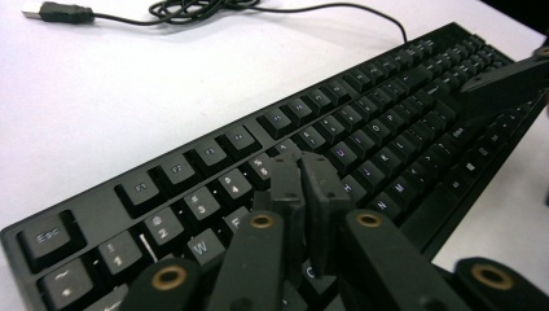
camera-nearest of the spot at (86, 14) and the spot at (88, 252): the spot at (88, 252)
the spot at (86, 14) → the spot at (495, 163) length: 32 cm
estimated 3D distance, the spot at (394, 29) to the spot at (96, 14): 30 cm
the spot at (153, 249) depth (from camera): 12 cm
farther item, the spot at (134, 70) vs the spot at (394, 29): the spot at (394, 29)
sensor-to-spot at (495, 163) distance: 20 cm
